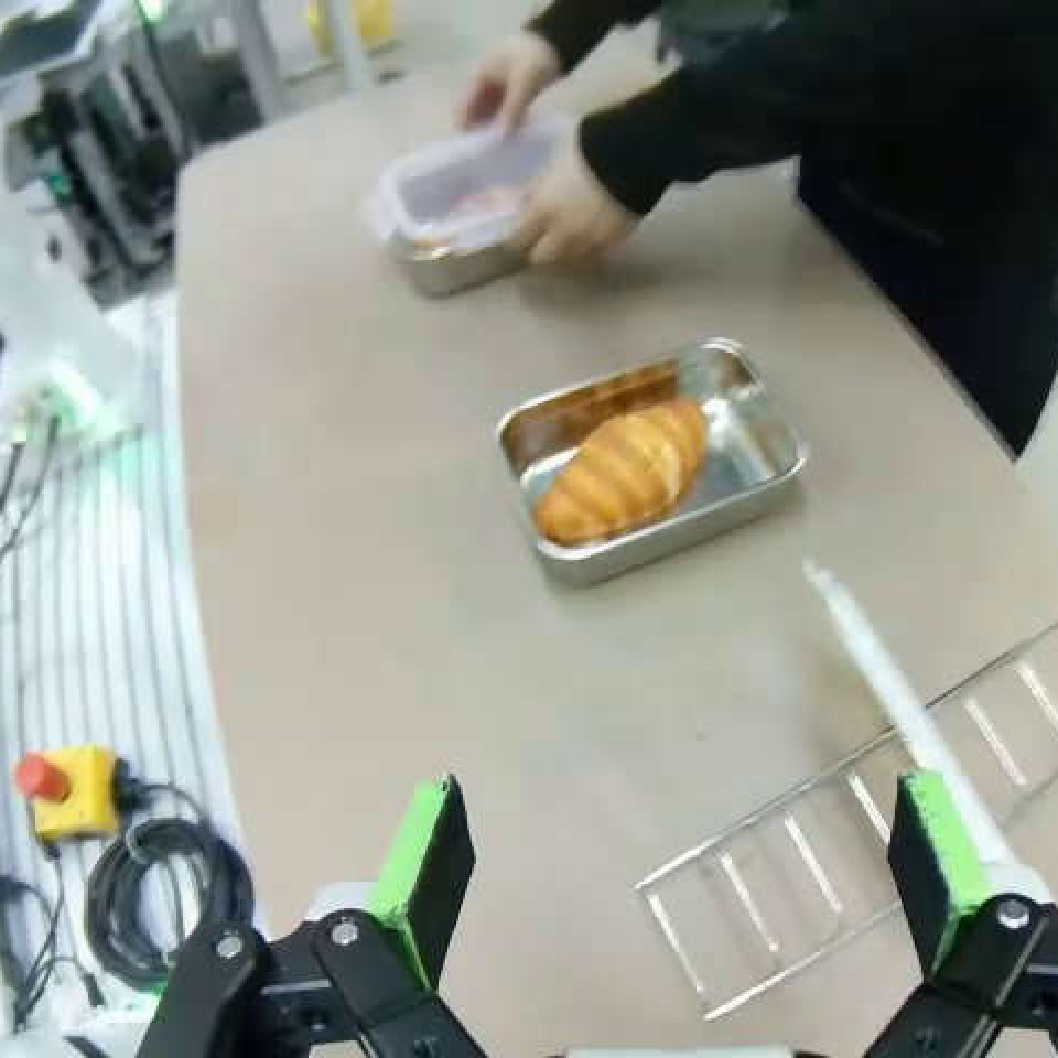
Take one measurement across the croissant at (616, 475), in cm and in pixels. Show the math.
Real size ~ 11.8 cm
Edge pixels: (540, 501), (703, 446)
Size in the image = sqrt((703 - 540)**2 + (501 - 446)**2) = 172 px
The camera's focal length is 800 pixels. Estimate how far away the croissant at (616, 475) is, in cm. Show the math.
Distance = focal length * real size / size in the image = 800 * 11.8 / 172 = 54.9 cm
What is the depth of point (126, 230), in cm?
187.5
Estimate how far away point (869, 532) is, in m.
0.54
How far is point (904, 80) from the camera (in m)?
0.46
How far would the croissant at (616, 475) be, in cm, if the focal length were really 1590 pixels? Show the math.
Distance = focal length * real size / size in the image = 1590 * 11.8 / 172 = 109.1 cm
